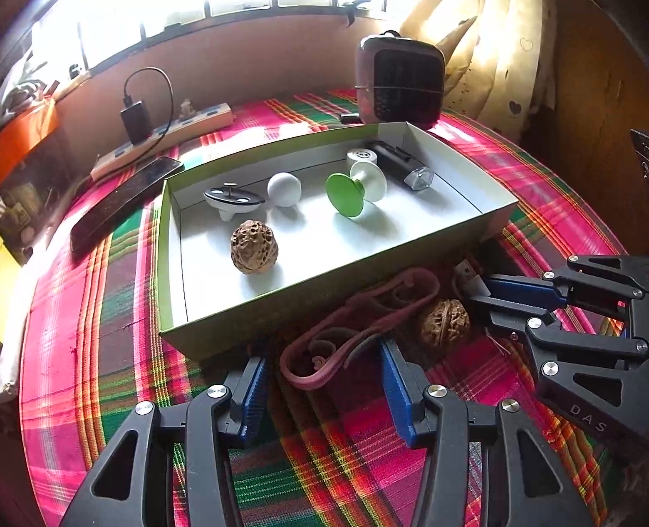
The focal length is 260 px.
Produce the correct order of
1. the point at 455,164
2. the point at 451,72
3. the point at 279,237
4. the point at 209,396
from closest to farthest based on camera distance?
the point at 209,396 < the point at 279,237 < the point at 455,164 < the point at 451,72

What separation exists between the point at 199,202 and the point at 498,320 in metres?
0.235

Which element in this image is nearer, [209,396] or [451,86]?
[209,396]

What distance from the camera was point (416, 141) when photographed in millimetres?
230

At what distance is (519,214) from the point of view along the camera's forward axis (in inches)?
7.72

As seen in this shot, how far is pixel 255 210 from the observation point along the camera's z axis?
0.628 feet

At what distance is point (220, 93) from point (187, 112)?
0.482ft

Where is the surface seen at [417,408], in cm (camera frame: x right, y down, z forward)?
(2.9, 4.5, 6.8)

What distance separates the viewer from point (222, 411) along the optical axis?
2.69 inches

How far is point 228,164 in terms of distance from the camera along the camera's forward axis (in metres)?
0.192

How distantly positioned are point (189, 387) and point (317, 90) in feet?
1.899

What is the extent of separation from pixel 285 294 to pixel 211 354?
2.23 inches

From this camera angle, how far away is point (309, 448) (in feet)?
0.306

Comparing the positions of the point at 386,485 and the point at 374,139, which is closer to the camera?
the point at 386,485

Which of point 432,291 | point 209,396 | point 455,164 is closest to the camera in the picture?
point 209,396

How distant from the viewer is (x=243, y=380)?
0.082 meters

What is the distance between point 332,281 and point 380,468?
0.296ft

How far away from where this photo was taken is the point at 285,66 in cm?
42.9

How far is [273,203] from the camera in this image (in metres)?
0.195

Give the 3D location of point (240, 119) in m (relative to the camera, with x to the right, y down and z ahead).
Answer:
(-0.136, -0.235, 0.355)

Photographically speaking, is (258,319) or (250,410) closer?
(250,410)

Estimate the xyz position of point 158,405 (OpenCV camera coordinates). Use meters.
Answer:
(-0.091, 0.076, 0.101)

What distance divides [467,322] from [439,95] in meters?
0.298
